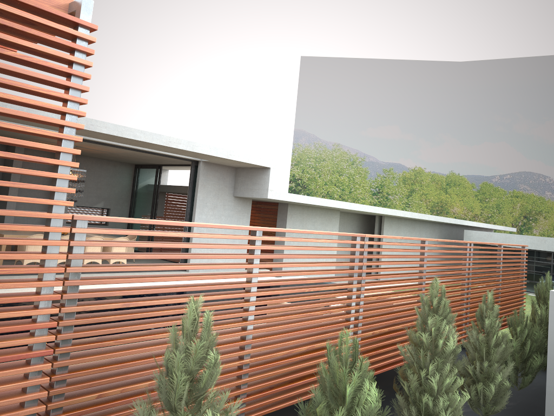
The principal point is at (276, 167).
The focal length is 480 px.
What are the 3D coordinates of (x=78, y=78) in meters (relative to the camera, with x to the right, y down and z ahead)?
(-1.32, -0.60, 3.19)

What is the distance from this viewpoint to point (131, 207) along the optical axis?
17.8 m

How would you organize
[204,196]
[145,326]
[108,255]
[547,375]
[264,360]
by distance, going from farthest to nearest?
1. [204,196]
2. [547,375]
3. [264,360]
4. [145,326]
5. [108,255]

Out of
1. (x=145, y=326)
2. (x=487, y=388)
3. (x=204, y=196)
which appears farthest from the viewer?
(x=204, y=196)

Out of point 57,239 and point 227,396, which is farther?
point 57,239

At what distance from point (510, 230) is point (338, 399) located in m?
31.8

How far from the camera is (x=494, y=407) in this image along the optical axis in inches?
257

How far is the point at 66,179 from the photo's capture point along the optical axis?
10.3ft

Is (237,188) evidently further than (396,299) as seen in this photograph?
Yes

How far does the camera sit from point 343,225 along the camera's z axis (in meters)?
22.5

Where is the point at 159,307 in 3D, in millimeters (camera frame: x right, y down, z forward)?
(-928, 1103, 3769)

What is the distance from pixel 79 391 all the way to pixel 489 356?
18.4 feet

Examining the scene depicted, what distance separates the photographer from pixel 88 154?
51.7 feet

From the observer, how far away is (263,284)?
4.48 metres

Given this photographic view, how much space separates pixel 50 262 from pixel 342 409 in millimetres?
2511

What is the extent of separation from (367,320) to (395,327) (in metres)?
0.78

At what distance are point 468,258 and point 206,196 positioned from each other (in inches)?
317

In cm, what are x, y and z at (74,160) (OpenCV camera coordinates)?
(-657, -25, 1549)

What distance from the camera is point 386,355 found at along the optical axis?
6254 mm

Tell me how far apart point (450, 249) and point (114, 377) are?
27.5 metres

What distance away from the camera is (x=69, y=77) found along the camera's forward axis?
3.17 meters

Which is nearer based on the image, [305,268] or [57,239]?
[57,239]

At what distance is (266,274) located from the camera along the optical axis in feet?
14.8
